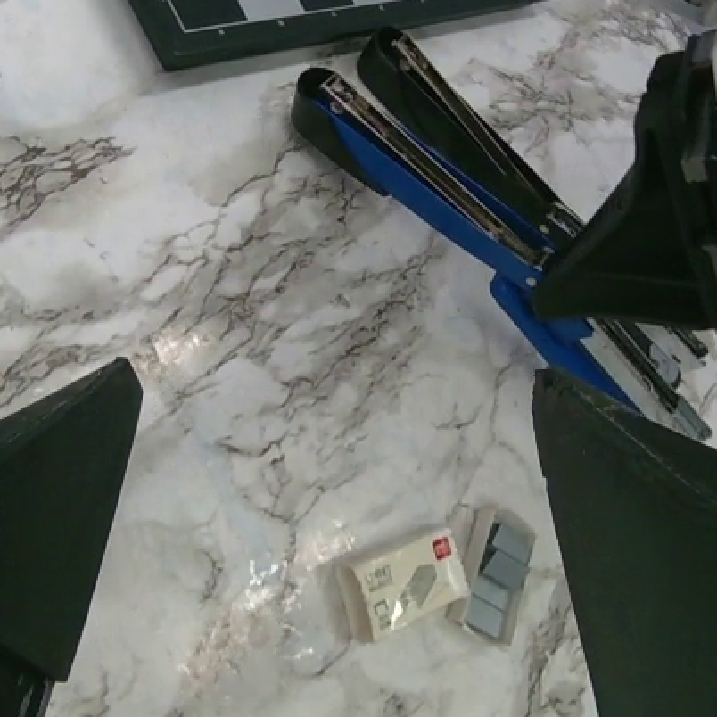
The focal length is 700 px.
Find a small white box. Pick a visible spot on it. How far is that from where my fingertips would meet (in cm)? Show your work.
Where the fingertips would meet: pixel (331, 385), depth ≈ 14.9 cm
Small white box: pixel (395, 584), depth ≈ 29.0 cm
Forward = object depth - fingertip depth = 29.0 - 14.9 = 14.1 cm
Right of the fingertips ≈ 2.0 cm
Down from the fingertips ≈ 10.0 cm
Distance = √(forward² + right² + down²) = √(14.1² + 2.0² + 10.0²) = 17.4 cm
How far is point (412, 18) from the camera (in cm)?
39.8
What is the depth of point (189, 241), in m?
0.305
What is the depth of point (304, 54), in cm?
37.3
